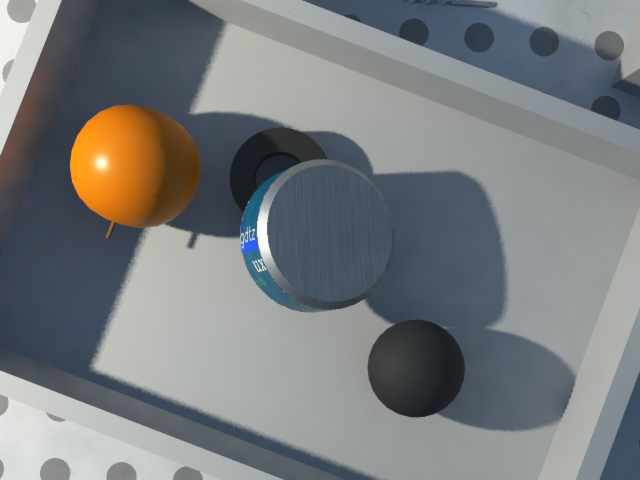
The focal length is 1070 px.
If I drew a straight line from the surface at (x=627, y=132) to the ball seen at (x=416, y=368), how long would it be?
0.175 m
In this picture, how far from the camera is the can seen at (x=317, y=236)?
0.590 m
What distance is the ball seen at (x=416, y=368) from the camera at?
0.596 m
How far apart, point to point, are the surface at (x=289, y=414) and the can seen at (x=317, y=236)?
0.125 m
